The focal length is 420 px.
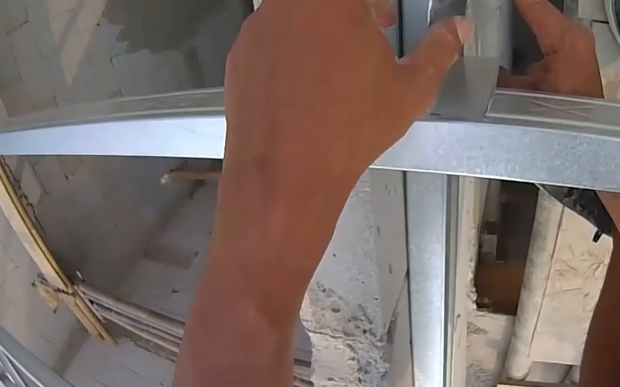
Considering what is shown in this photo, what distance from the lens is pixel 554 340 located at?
88.8 cm

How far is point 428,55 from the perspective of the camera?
18.2 centimetres

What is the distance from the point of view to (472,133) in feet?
0.684

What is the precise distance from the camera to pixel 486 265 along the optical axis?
120.1cm

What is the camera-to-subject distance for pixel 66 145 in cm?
36.1

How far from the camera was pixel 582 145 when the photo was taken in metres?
0.181

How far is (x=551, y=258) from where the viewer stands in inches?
29.00

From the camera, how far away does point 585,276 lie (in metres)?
0.715
